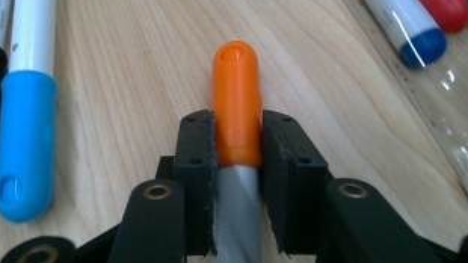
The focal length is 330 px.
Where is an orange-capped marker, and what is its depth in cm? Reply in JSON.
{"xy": [237, 106], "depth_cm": 9.5}
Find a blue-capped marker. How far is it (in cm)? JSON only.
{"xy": [24, 163], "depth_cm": 9.8}
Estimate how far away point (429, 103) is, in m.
0.122
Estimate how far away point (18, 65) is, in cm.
11.2
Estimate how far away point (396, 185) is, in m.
0.109
